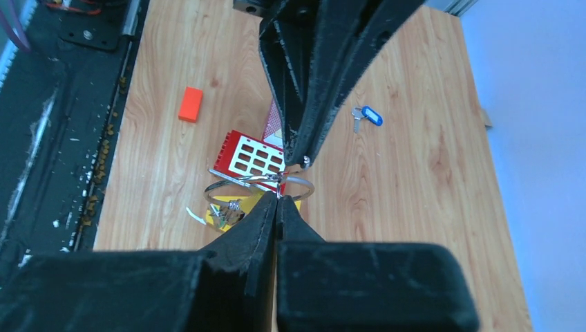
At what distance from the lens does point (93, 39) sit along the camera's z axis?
41.3 cm

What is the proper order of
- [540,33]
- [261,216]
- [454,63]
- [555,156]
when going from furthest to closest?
[454,63], [540,33], [555,156], [261,216]

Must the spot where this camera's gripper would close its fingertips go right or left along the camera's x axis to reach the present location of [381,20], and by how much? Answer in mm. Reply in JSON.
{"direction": "right", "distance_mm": 47}

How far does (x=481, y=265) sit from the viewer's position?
52.9 cm

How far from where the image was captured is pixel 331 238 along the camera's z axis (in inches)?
17.62

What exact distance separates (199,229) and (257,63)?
0.289m

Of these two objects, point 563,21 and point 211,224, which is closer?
point 211,224

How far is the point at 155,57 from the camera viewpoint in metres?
0.446

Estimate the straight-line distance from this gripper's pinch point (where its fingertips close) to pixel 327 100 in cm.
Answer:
5.6

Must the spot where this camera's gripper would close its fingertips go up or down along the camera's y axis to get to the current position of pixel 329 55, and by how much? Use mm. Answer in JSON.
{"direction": "up", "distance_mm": 68}

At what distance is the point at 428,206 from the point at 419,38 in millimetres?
400

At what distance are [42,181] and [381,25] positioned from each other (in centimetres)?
40.3

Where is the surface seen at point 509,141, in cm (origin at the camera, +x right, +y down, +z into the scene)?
(46.1, -4.8, 61.7)

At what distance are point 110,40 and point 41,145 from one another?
0.571 feet

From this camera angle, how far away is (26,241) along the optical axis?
32.3 cm

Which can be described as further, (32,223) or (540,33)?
(540,33)

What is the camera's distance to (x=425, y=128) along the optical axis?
23.35 inches

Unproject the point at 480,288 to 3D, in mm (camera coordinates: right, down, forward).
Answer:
(333, 216, 512)

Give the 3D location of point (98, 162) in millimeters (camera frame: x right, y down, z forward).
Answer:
(-244, -2, 374)

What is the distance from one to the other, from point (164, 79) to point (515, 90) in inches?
27.14

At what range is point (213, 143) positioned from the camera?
0.433 metres

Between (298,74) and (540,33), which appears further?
(540,33)

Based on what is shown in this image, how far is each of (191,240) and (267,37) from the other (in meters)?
0.292

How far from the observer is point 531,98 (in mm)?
589

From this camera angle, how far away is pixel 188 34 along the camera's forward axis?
0.478 metres

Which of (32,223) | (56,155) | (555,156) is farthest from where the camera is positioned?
(555,156)

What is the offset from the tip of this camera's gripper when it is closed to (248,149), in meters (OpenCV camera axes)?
(-0.052, -0.039, 0.263)
